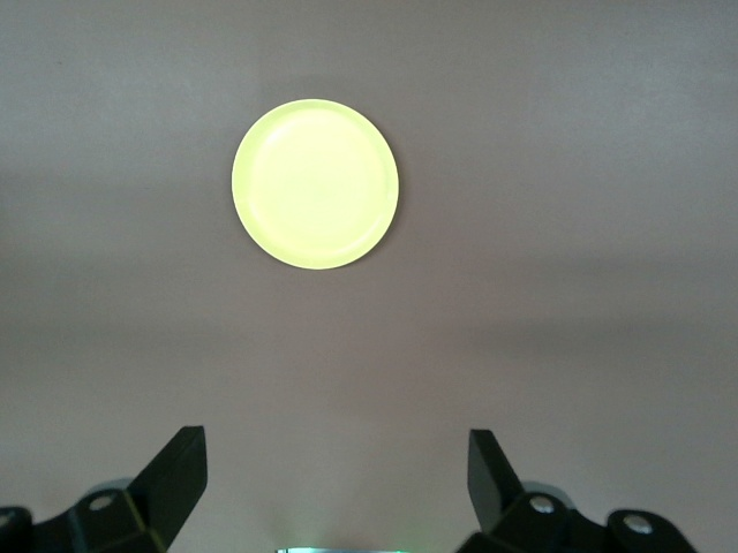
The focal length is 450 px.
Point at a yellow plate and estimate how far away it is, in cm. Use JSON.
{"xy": [314, 166], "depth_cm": 49.6}
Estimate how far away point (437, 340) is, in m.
0.543
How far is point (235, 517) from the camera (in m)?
0.620
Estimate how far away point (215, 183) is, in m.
0.509
